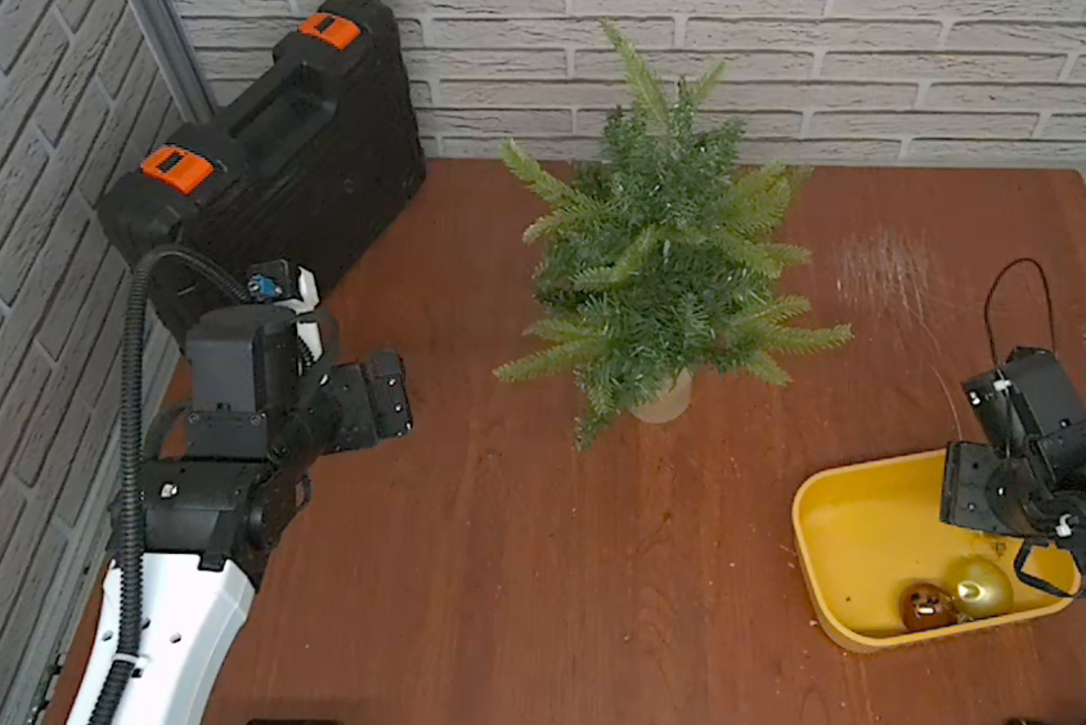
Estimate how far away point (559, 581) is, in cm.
88.9
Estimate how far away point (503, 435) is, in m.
0.98
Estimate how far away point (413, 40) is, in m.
1.12
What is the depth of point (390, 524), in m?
0.92
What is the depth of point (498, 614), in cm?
86.3
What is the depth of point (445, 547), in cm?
90.9
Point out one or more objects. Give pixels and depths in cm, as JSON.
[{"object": "beige tree pot", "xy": [676, 399], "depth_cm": 97.0}, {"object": "small green christmas tree", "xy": [649, 269], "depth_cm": 82.8}, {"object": "black plastic tool case", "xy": [303, 161], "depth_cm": 93.5}]
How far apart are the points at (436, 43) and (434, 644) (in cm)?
67.7
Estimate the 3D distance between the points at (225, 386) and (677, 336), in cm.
35.4
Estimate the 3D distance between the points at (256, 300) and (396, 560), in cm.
36.9
